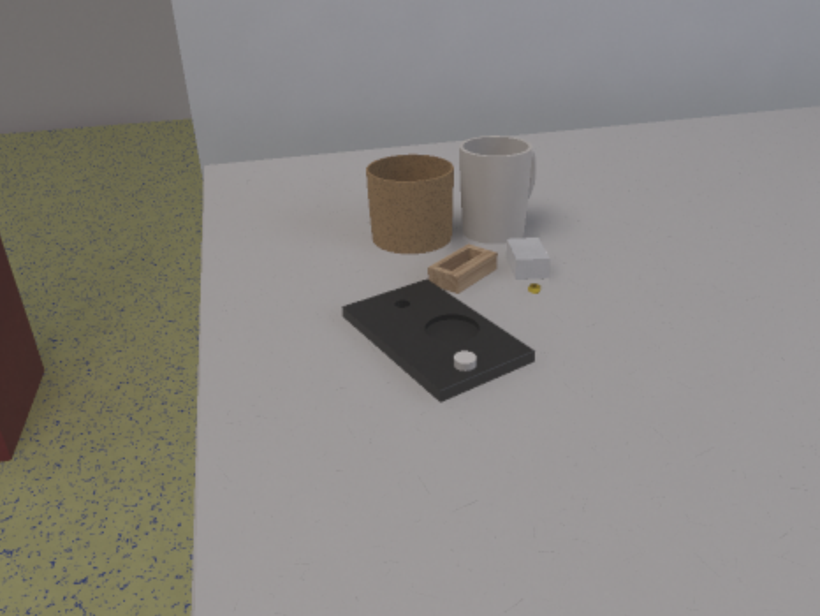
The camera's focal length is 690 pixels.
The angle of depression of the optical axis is 30°.
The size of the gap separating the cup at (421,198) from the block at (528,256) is 6.4 cm.
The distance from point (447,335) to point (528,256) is 13.1 cm.
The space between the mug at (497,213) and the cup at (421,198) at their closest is 0.7 cm.
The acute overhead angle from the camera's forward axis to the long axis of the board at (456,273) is 41°.
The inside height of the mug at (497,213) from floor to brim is 8.6 cm.
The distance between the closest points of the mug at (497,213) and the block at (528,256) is 3.2 cm.
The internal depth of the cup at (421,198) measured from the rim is 6.8 cm.
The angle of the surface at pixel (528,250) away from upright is 89°.
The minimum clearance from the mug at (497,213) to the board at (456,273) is 4.0 cm.
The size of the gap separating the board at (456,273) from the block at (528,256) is 1.2 cm.
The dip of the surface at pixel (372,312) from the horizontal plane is 0°.
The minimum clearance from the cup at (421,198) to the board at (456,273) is 3.6 cm.
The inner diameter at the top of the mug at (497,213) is 6.4 cm.
